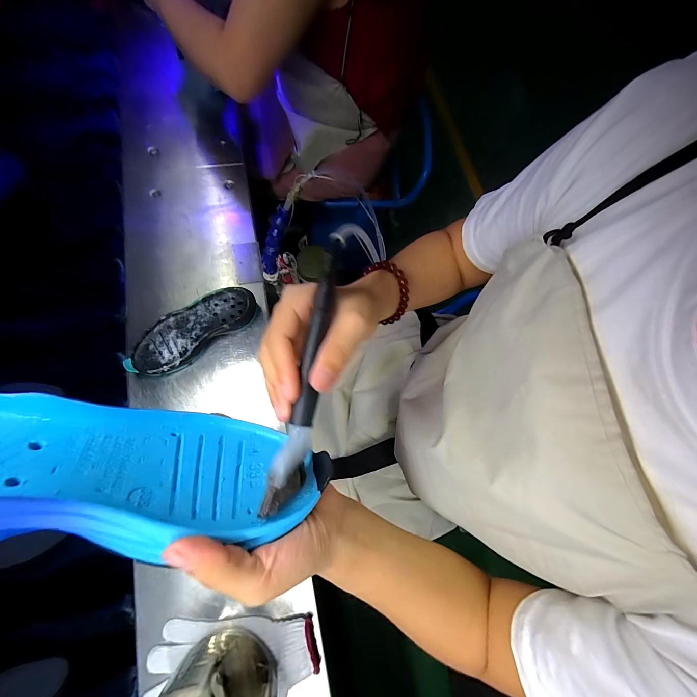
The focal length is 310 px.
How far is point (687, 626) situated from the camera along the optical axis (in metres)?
0.129

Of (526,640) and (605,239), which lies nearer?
(605,239)

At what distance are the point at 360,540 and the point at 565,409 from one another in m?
0.153

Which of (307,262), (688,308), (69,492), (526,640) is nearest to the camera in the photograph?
(688,308)

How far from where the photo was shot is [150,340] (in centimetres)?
50.6

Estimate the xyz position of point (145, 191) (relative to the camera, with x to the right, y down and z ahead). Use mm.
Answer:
(-400, -309, 608)

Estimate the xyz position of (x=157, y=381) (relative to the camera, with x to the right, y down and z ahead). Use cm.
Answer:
(-31.2, 5.4, 50.4)

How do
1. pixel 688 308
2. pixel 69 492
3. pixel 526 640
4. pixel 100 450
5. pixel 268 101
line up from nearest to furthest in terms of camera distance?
pixel 688 308
pixel 69 492
pixel 100 450
pixel 526 640
pixel 268 101

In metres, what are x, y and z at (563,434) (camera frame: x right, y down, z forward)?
(0.108, 0.043, 0.156)

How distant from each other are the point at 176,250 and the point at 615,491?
2.228 feet

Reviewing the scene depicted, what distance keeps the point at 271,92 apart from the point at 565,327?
0.846m

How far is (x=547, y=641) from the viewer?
18.5 centimetres

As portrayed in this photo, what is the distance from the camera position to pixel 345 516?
0.213 meters

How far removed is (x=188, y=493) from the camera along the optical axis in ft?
0.591

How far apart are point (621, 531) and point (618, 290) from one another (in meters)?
0.116

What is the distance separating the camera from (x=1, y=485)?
0.467 feet

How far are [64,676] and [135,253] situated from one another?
2.111 feet

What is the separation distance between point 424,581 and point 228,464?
16.8cm

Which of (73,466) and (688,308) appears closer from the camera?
(688,308)

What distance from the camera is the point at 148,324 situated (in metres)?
0.531

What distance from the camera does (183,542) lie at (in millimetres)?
145

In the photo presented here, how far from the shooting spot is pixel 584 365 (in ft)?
0.517

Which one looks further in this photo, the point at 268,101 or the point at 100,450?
the point at 268,101
